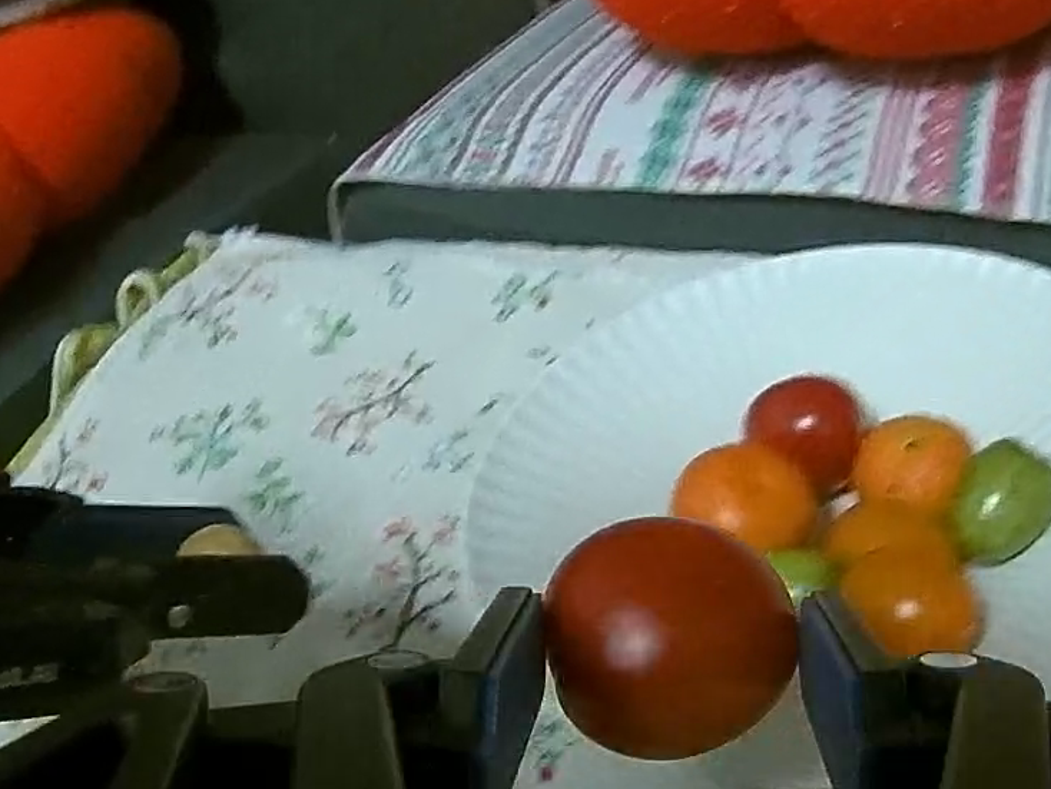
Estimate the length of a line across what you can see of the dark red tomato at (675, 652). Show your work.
Physical size ≈ 3.4 cm
Endpoints: (639, 518), (703, 753)
Apparent size = √((703 − 639)² + (753 − 518)²) = 244 px
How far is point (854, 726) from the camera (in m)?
0.10
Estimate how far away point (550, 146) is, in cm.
48.5
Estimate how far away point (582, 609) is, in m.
0.14
